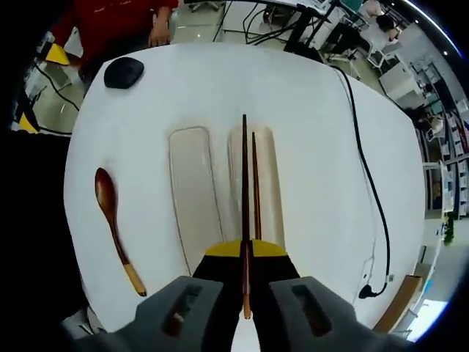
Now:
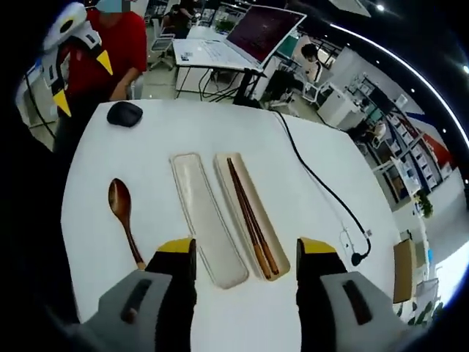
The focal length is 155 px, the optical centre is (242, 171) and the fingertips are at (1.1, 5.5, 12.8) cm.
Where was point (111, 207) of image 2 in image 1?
[97, 199]
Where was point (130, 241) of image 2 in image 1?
[116, 240]
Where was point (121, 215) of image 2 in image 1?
[106, 211]
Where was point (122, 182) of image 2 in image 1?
[107, 173]
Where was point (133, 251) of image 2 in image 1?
[119, 249]
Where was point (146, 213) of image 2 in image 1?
[133, 208]
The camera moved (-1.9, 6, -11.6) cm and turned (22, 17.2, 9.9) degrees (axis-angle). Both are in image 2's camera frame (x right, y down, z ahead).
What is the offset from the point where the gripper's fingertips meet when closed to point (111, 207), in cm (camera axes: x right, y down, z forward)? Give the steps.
Same point in image 1: (97, 199)
Lens distortion: too large to triangulate
Depth by eye ≈ 16.3 cm
Right of the camera ≈ -19.3 cm
Down from the camera ≈ 5.3 cm
Offset = (right, down, depth) - fingertips = (-19.3, 5.3, 16.3) - (1.1, 5.5, 12.8) = (-20.4, -0.2, 3.5) cm
Between the fingers? no
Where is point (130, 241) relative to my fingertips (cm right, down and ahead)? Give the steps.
Same point in image 1: (116, 240)
Lens distortion: too large to triangulate
Depth by eye ≈ 15.6 cm
Right of the camera ≈ -15.6 cm
Down from the camera ≈ 9.7 cm
Offset = (right, down, depth) - fingertips = (-15.6, 9.7, 15.6) - (1.1, 5.5, 12.8) = (-16.7, 4.2, 2.8) cm
Between the fingers? no
